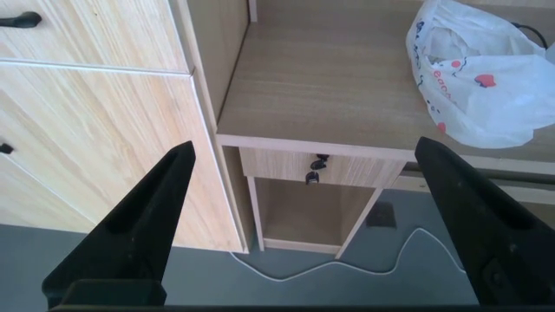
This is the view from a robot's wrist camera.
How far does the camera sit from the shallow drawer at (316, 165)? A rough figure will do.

49 centimetres

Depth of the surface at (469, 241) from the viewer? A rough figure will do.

9 centimetres

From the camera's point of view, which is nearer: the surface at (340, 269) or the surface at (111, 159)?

the surface at (111, 159)

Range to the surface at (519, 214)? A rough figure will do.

8 centimetres

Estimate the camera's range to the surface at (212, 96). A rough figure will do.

44 centimetres

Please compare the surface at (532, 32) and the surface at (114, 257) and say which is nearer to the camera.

the surface at (114, 257)

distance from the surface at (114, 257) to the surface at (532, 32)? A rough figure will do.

90 centimetres

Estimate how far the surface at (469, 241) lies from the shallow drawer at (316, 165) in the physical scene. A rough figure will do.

40 centimetres

